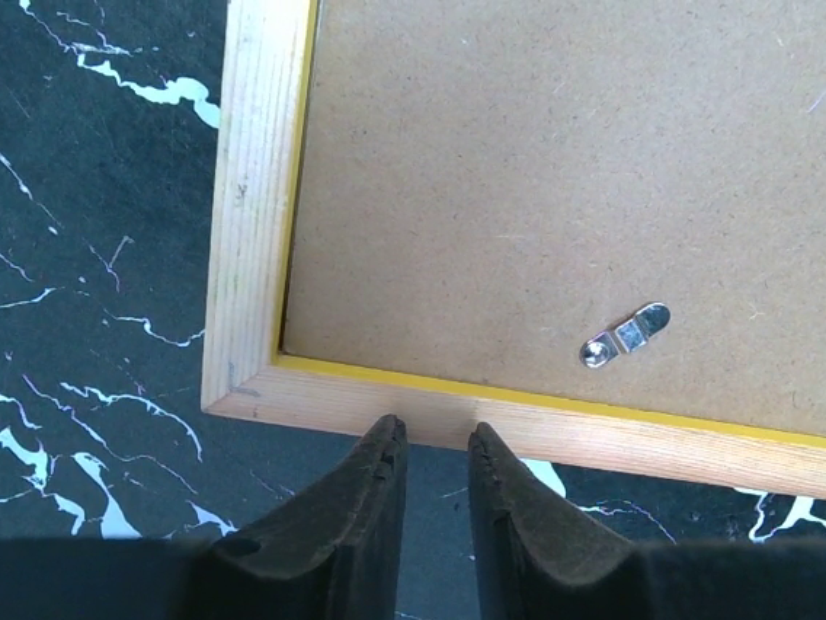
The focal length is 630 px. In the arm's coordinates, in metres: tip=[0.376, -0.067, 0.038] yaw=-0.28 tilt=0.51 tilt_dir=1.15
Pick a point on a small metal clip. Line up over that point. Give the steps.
Small metal clip: pixel (621, 341)
Going straight down, the gripper lands at: (434, 423)
Error right in the picture: about 0.047 m
Error up in the picture: about 0.018 m
Picture right, in the arm's axes = (cos(yaw), sin(yaw)) = (cos(-0.28), sin(-0.28)) = (0.961, -0.276)
Picture up, in the arm's axes = (-sin(yaw), cos(yaw)) = (0.276, 0.961)
Move = error right * picture right + error up * picture up = 0.047 * (0.961, -0.276) + 0.018 * (0.276, 0.961) = (0.050, 0.004) m
Target = tip + move = (0.376, -0.067) + (0.050, 0.004) = (0.426, -0.063) m
Length of the move = sqrt(0.050^2 + 0.004^2) = 0.050 m
Lined up before moving (within 0.02 m)? 0.050 >= 0.02, so no
